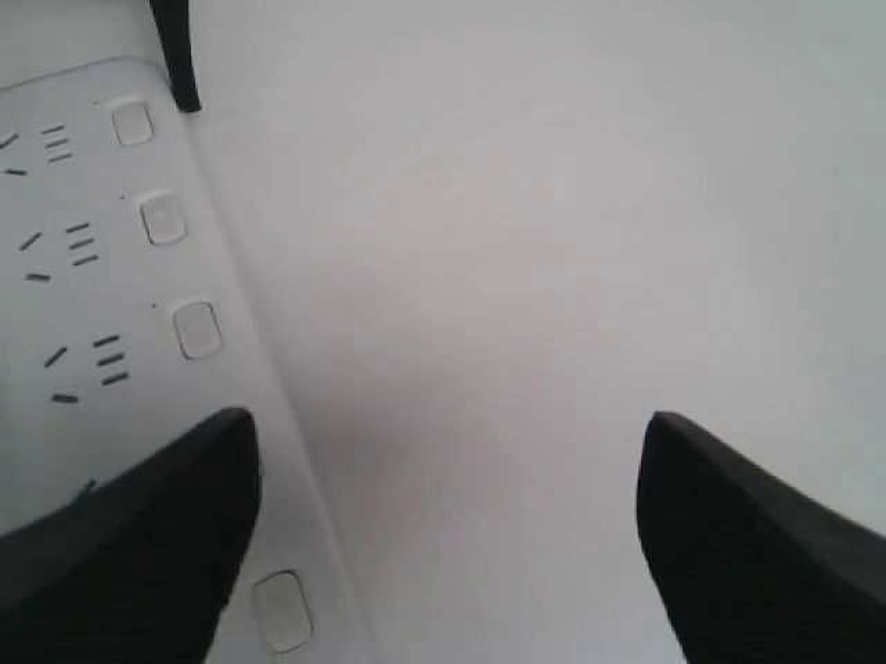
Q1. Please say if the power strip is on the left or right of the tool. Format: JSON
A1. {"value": "left"}

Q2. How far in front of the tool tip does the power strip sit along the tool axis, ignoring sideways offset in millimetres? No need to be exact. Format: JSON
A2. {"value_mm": 89}

